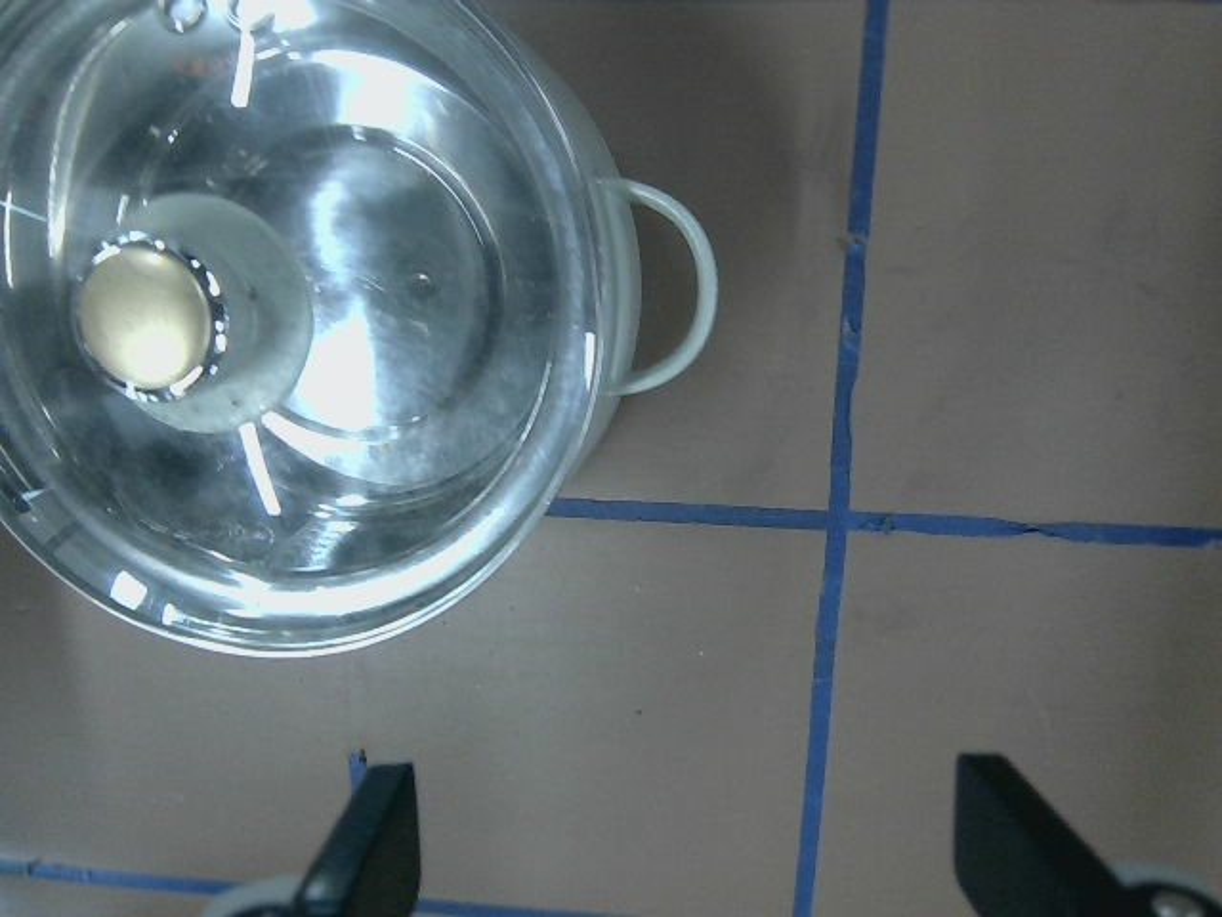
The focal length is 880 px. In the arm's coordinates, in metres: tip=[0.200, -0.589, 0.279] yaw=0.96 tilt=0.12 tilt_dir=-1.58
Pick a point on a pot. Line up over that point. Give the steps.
Pot: at (413, 400)
Spot straight below the gripper: (695, 489)
Gap right in the image ≈ -0.122 m
Gap up in the image ≈ 0.049 m
Image right, in the arm's axes = (cos(yaw), sin(yaw)) = (cos(0.96), sin(0.96)) = (0.574, 0.819)
Image up, in the arm's axes = (-sin(yaw), cos(yaw)) = (-0.819, 0.574)
Move = gap right * image right + gap up * image up = -0.122 * (0.574, 0.819) + 0.049 * (-0.819, 0.574) = (-0.110, -0.072) m
Goal = tip + move = (0.200, -0.589) + (-0.110, -0.072) = (0.090, -0.661) m
Distance to move = sqrt((-0.110)^2 + (-0.072)^2) = 0.131 m
Lined up before moving (within 0.02 m)? 0.131 >= 0.02, so no
